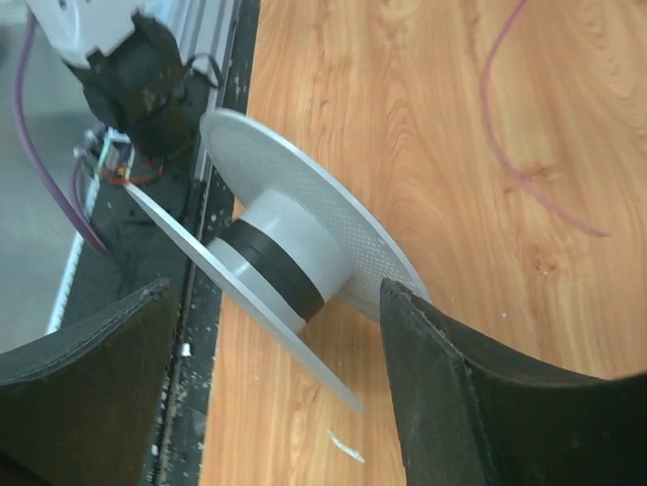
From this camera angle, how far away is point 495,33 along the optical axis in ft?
1.589

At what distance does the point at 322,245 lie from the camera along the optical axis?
230 millimetres

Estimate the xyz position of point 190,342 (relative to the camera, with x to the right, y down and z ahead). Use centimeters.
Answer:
(-12.2, 9.1, 38.8)

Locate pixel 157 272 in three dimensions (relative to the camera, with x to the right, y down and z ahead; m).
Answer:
(-0.158, 0.028, 0.401)

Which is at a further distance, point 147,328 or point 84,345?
point 147,328

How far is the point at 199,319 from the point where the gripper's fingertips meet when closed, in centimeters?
27.2

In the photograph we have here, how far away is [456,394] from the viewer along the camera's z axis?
78 millimetres

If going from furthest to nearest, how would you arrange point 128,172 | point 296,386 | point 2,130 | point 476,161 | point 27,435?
point 2,130 → point 128,172 → point 476,161 → point 296,386 → point 27,435

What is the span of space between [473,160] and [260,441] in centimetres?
31.1

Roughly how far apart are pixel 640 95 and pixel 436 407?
468 mm

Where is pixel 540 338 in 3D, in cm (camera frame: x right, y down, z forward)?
(16.5, 7.3, 34.3)

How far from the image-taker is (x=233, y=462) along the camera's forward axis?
12.88 inches

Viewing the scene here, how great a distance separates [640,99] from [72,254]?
22.39 inches

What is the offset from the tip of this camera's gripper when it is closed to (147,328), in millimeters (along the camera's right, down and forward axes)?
(-32, 7, -32)

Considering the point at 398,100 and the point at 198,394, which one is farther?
the point at 398,100

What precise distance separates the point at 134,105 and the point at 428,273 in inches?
11.24

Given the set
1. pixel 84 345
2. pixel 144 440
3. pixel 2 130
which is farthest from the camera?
pixel 2 130

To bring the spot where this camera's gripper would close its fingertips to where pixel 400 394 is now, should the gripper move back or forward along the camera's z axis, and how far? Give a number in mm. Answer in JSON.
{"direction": "back", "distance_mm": 30}

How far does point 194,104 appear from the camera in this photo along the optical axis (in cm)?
48.2

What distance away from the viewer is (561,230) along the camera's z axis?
37.9 cm

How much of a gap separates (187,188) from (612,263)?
1.256 ft

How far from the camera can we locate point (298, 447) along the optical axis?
32.7 cm

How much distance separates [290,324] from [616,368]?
0.253m

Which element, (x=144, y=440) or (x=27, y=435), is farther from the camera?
(x=144, y=440)

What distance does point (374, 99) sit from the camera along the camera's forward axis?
465mm

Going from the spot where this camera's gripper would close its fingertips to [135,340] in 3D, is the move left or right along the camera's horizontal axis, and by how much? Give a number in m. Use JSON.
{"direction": "left", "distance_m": 0.031}

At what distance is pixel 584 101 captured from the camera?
1.417 feet
